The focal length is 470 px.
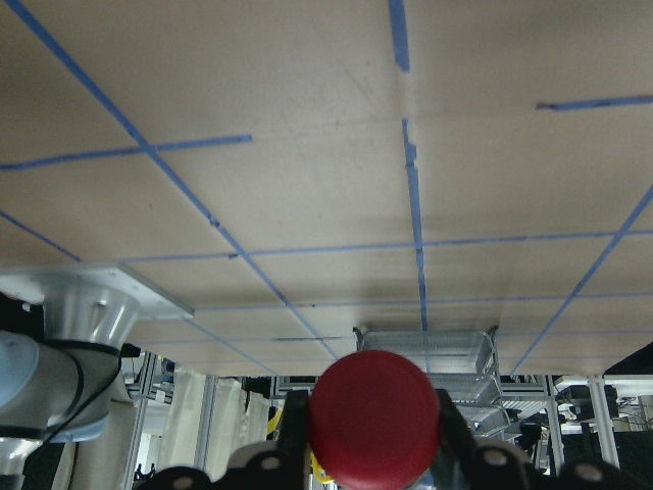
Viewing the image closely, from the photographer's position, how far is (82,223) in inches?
23.01

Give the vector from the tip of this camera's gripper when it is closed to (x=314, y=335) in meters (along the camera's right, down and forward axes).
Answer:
(-0.045, 0.138, 0.887)

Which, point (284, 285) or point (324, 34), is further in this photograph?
point (284, 285)

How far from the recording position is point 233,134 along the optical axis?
0.42m

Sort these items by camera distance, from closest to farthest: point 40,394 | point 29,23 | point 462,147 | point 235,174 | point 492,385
point 29,23
point 462,147
point 235,174
point 40,394
point 492,385

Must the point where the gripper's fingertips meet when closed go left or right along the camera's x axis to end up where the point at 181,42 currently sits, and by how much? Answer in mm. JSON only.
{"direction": "left", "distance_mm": 115}

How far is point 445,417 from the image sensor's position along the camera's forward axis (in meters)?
0.14

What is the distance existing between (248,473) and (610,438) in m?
1.43

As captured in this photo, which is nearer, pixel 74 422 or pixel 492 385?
pixel 74 422

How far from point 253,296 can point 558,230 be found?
49.2 centimetres

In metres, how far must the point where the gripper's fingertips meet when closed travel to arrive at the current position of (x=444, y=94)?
0.28

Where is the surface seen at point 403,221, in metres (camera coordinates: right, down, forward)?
(0.087, -0.030, 0.554)

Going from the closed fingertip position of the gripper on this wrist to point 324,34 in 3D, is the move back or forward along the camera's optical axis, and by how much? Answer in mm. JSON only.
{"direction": "forward", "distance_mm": 159}

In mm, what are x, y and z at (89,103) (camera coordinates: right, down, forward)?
(-197, -118, 388)

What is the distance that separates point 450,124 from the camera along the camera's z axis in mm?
397

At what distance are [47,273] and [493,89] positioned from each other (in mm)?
680

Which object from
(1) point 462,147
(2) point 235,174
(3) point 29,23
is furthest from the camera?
(2) point 235,174

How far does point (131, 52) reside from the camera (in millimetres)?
338

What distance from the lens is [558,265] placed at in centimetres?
66.1

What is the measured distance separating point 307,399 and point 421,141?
1.048 ft

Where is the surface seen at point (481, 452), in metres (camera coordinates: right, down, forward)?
(0.037, 0.050, 0.115)

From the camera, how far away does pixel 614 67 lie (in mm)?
337

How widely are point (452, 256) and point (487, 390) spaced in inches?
16.01

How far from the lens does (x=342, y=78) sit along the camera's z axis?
13.95 inches

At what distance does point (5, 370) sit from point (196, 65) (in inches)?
17.58

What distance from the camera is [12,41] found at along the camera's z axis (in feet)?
1.09
